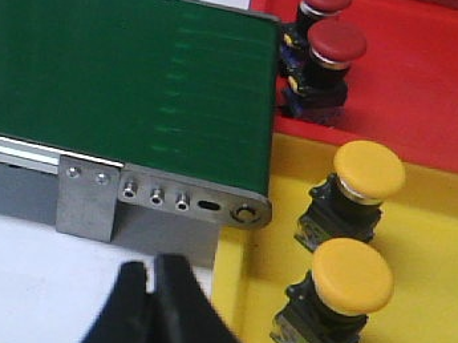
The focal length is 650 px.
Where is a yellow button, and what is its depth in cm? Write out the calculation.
Pixel: (353, 278)
Edge pixels: (312, 276), (392, 276)
Apparent span = 392 - 312 = 80 px
True span ≈ 3.6 cm
Depth = focal length · true span / apparent span = 650 · 3.6 / 80 = 29.2 cm
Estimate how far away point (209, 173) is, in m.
0.340
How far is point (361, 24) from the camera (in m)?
0.559
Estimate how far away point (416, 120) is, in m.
0.485
